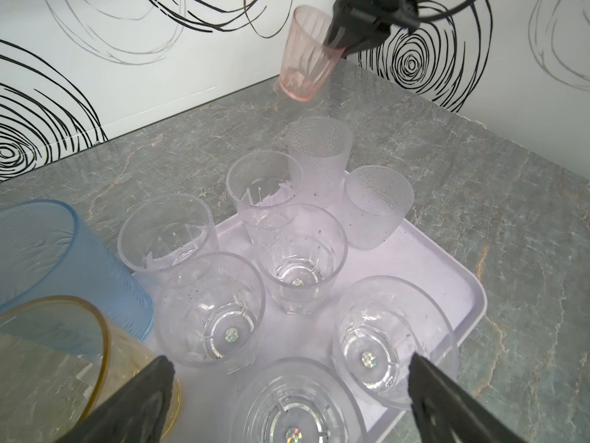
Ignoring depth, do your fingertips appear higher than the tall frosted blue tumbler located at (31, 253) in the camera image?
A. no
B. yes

A.

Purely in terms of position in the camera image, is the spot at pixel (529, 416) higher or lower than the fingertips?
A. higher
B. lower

B.

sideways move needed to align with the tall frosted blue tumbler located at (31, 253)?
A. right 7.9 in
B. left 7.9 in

B.

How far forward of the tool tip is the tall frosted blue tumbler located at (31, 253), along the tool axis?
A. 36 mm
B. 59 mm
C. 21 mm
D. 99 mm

D.

